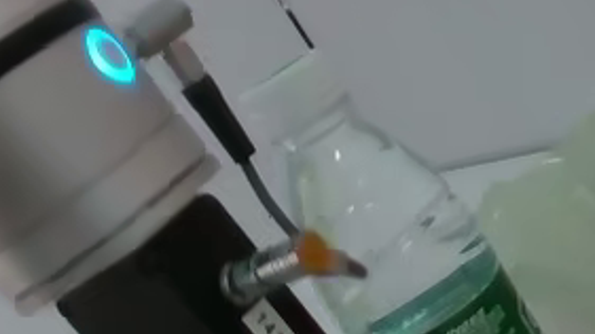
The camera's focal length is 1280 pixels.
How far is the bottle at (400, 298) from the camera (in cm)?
44.0
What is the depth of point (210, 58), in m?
0.970
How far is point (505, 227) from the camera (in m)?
0.603
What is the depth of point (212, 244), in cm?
30.1
